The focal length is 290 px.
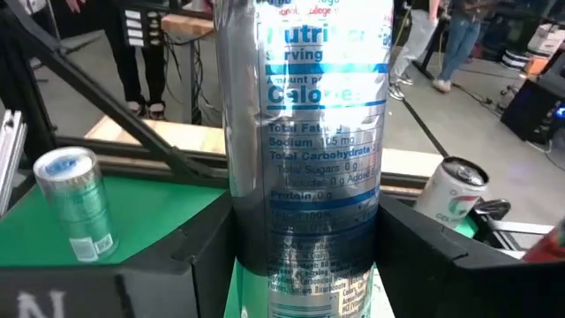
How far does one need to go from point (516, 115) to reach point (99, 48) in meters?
4.29

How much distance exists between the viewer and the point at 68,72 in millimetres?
362

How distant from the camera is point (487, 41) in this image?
423.5cm

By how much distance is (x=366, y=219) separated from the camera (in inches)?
3.18

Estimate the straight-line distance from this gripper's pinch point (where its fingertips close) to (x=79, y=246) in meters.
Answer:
0.33

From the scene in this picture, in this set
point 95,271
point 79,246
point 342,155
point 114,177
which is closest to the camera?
point 95,271

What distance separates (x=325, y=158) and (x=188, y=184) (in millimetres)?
438

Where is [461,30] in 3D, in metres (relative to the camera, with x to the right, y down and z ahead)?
(2.046, -1.420, 3.205)

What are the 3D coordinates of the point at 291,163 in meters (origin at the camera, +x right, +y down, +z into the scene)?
(0.003, 0.002, 0.072)

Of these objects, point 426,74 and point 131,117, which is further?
point 426,74

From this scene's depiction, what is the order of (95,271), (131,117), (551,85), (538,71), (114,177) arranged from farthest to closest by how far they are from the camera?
(538,71)
(551,85)
(114,177)
(131,117)
(95,271)

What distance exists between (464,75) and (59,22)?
498.2cm

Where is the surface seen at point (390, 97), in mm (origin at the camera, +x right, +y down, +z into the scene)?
(1222, -649, 3174)

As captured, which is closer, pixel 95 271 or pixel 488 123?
pixel 95 271

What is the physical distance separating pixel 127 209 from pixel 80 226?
11.2cm

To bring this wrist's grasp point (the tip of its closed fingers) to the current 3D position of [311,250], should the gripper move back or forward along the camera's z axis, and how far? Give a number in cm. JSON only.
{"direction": "back", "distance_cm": 3.2}

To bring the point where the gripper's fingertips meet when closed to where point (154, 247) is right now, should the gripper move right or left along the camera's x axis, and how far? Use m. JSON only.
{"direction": "left", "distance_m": 0.039}

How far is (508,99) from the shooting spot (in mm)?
3322

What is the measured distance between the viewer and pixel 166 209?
0.43 m

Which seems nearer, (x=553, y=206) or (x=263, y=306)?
(x=263, y=306)

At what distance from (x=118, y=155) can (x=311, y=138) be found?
0.51 metres

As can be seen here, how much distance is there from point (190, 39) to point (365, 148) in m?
1.44

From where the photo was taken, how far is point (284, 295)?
8.2cm

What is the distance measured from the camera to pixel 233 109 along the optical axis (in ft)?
0.25

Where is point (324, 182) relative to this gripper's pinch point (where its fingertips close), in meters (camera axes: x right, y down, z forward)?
(0.001, -0.012, -0.036)

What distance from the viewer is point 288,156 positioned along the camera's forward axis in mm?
72

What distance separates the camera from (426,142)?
2.46 metres
